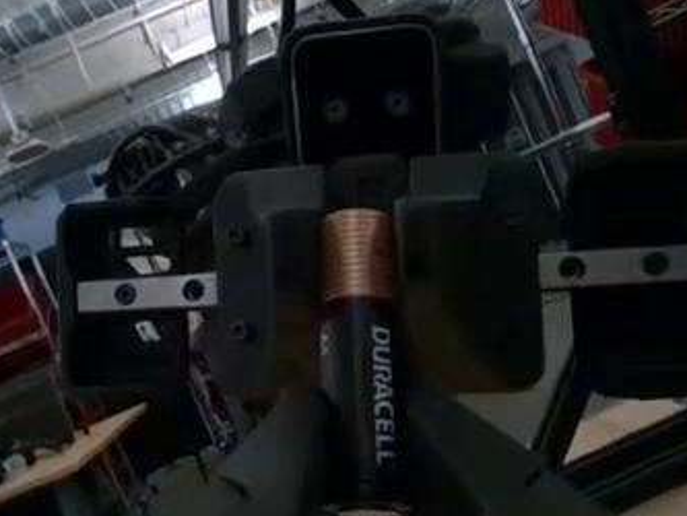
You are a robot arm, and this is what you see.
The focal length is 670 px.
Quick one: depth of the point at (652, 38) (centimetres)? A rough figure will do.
The point at (652, 38) sits 52 cm from the camera.
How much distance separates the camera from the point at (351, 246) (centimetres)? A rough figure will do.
Looking through the camera, the point at (351, 246) is about 11 cm away.
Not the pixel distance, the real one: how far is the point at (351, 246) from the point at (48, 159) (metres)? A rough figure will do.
The straight-line distance between the point at (351, 246) and the point at (48, 159) is 4.51 m.
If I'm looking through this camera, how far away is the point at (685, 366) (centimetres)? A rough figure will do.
The point at (685, 366) appears at a camera distance of 17 cm.
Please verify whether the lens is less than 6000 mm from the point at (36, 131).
yep
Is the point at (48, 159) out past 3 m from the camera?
yep
